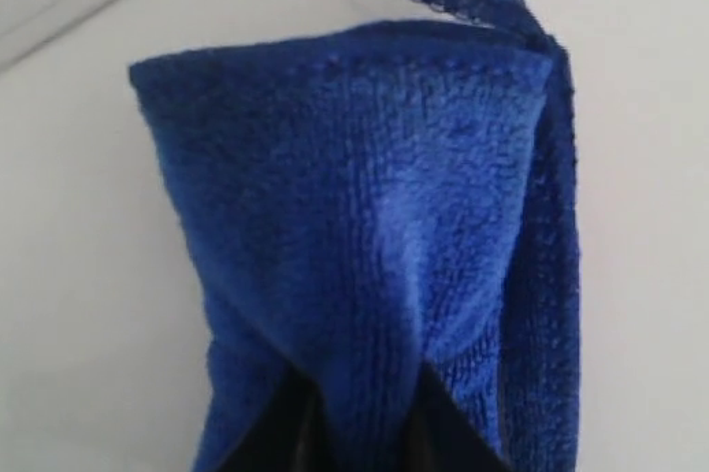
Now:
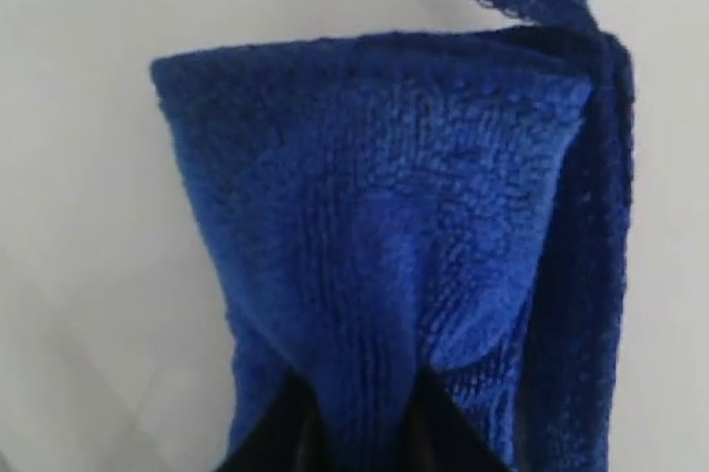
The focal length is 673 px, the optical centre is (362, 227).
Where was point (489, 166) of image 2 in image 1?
moved
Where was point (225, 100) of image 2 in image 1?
moved
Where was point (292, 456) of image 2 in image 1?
on the gripper
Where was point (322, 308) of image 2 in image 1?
moved
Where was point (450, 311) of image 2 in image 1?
moved
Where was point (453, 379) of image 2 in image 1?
moved
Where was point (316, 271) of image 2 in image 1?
moved
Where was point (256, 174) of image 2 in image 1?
moved
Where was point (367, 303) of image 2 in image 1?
moved
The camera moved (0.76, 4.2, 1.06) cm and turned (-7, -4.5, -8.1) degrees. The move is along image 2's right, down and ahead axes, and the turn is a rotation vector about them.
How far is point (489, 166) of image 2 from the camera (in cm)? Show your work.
In image 1: it moved, so can't triangulate
Depth by eye ≈ 10.1 cm
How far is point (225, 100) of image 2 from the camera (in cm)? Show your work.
In image 1: it moved, so can't triangulate
Depth by eye ≈ 9.6 cm
